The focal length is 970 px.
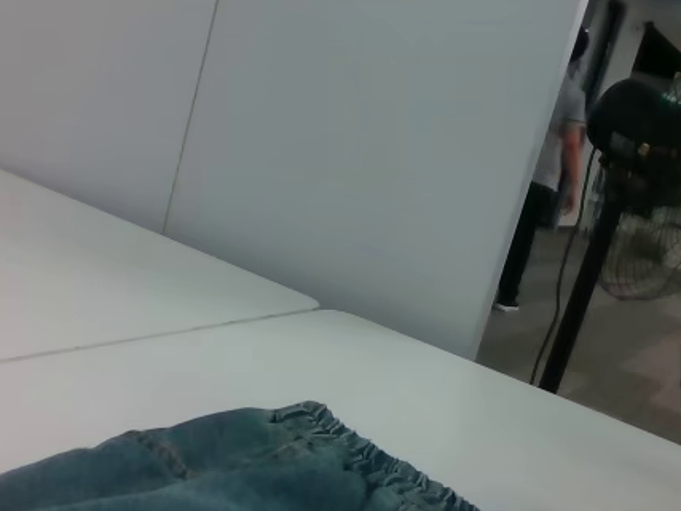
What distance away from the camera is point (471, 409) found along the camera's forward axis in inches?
29.73

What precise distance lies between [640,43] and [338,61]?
16.876ft

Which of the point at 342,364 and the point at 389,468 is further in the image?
the point at 342,364

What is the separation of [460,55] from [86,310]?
44.5 centimetres

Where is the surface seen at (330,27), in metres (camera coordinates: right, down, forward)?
(-0.010, -0.238, 1.015)

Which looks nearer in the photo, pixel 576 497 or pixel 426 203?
pixel 576 497

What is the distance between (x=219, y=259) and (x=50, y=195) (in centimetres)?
24.7

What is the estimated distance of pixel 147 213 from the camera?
3.705 ft

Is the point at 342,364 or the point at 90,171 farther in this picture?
the point at 90,171

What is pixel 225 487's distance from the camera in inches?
17.04

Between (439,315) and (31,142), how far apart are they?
1.871 feet

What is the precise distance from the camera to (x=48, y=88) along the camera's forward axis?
1184 mm

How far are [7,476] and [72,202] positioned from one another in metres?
0.749

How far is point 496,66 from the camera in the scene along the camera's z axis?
0.939 metres

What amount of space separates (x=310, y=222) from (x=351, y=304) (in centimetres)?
9.8

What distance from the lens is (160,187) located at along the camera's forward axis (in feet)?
3.677

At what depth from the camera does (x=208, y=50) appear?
3.571ft

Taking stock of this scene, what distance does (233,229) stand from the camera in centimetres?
107.7

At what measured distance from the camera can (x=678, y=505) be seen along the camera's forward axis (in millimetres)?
669

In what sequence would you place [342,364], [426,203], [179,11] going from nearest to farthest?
[342,364], [426,203], [179,11]

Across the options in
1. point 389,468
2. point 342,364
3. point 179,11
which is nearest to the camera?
point 389,468

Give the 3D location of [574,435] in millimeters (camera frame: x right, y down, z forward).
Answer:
(181, 139, 760)

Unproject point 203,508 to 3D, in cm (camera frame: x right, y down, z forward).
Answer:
(-5.6, 10.4, 40.1)
